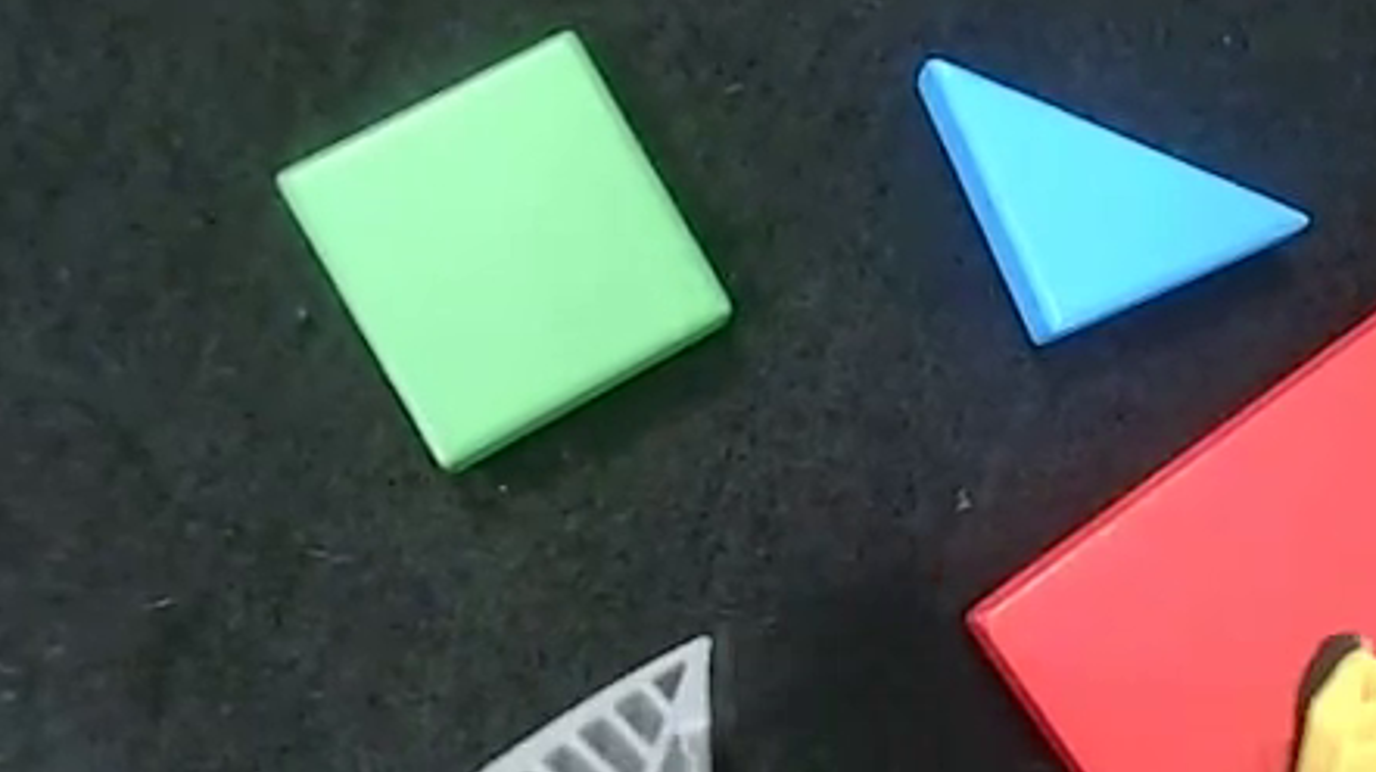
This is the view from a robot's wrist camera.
the green square camera distance - 14.9 cm.
the red triangle seen at column 1159, row 639 camera distance - 15.4 cm.
the small blue triangle seen at column 1103, row 222 camera distance - 15.9 cm.
